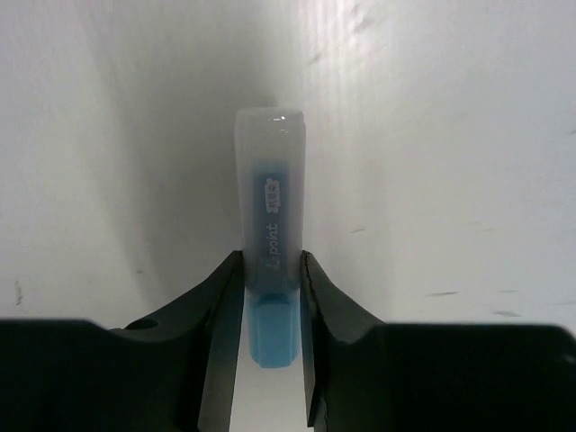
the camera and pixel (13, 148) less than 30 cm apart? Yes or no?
Yes.
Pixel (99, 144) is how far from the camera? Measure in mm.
152 mm.
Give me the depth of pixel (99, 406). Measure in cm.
4.0 cm.
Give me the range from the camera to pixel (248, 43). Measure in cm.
13.7 cm.
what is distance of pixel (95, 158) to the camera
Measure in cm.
15.4 cm.
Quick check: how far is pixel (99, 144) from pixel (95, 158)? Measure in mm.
7 mm.
